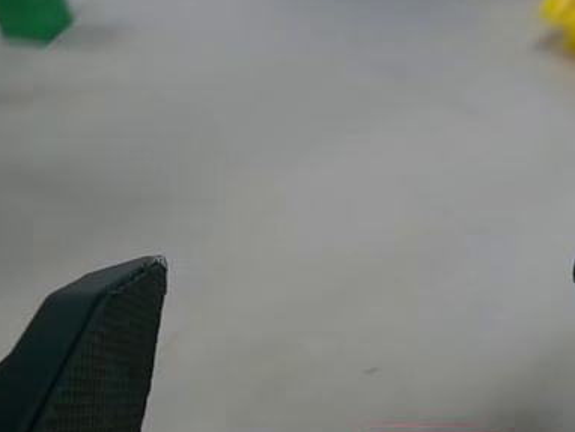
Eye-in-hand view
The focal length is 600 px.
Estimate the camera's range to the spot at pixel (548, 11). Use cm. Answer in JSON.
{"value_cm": 30.9}
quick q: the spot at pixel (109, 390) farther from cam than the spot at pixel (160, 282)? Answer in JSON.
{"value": false}
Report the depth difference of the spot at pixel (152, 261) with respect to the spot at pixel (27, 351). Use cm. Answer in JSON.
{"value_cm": 2.8}
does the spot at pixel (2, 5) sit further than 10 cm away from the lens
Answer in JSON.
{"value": true}
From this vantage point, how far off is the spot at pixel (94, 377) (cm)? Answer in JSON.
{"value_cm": 7.2}
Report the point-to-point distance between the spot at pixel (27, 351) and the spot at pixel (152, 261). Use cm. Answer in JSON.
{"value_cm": 3.0}
